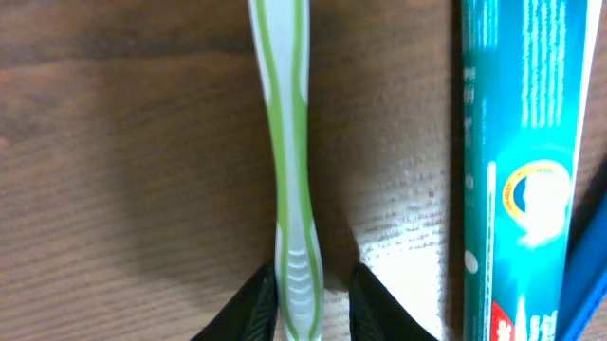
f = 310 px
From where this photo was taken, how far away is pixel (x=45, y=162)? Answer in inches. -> About 3.4in.
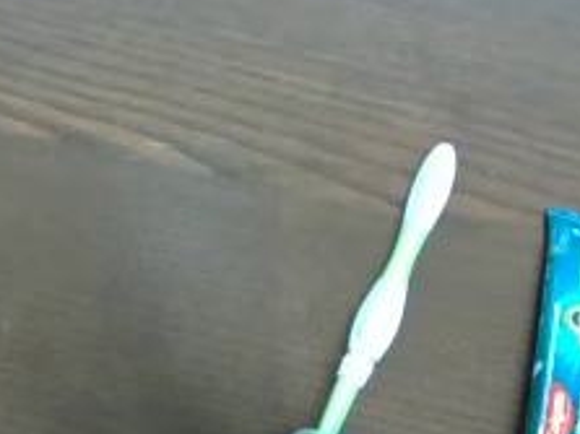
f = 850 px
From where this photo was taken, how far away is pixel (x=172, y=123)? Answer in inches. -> About 13.0in.
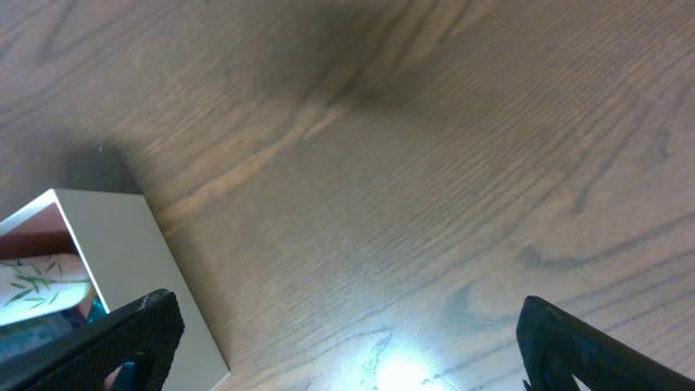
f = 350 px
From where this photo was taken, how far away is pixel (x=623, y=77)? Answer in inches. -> About 11.0in.
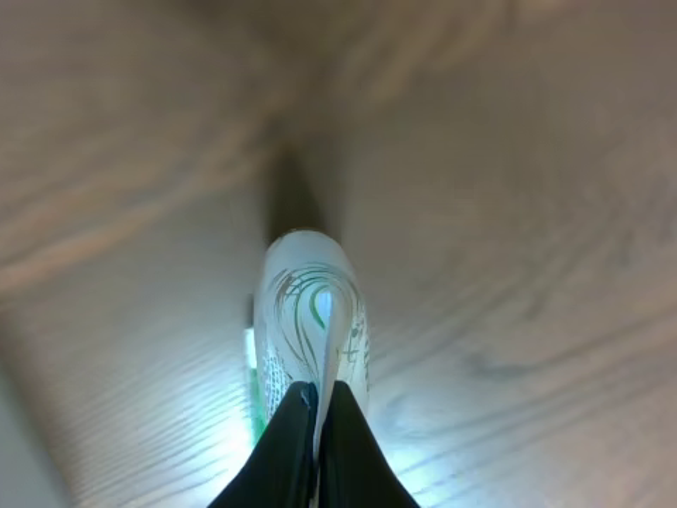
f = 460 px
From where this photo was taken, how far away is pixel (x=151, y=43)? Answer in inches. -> About 10.4in.
